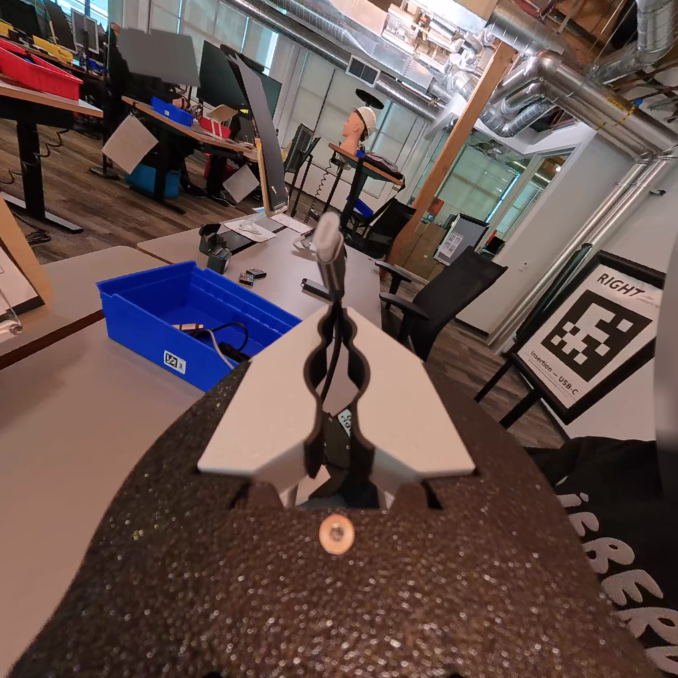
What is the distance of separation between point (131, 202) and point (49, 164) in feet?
2.391

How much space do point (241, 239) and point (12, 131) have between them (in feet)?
12.328

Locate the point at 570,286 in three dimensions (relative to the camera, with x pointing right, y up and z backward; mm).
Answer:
(545, 124, -669)

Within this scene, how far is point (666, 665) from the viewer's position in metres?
0.236

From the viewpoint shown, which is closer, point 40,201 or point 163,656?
point 163,656

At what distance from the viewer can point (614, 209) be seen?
9.949 feet

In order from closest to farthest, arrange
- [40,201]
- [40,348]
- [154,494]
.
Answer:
[154,494]
[40,348]
[40,201]

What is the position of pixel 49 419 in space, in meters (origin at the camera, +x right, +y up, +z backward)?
(-0.357, -0.099, -0.351)

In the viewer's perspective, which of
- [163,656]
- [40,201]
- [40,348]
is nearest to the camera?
[163,656]

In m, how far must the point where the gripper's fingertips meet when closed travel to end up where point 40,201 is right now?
2.713

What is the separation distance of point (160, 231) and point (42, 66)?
3.618ft

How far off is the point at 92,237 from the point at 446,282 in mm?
2379

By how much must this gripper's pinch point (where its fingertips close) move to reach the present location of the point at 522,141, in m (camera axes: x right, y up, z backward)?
(2.841, 3.051, -4.261)

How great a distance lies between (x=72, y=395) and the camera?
0.386 meters

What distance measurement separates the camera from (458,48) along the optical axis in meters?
3.780

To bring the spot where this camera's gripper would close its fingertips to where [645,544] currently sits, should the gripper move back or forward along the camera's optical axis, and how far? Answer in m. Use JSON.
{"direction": "forward", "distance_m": 0.137}

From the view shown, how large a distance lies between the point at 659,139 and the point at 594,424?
271.0cm

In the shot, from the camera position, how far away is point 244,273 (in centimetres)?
88.0

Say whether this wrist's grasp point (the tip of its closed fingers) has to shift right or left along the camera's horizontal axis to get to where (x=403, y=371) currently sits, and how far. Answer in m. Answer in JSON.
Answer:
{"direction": "right", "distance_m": 0.021}

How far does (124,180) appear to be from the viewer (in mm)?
3060

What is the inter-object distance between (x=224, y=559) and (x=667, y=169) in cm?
446.7

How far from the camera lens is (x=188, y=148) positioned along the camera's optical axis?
306.8 cm

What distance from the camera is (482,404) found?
99.47 inches

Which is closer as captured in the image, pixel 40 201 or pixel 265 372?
pixel 265 372

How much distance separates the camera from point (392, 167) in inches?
102.66

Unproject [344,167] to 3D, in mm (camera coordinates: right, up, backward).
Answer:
(64, 1881, -3120)

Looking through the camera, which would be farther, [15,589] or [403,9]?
[403,9]
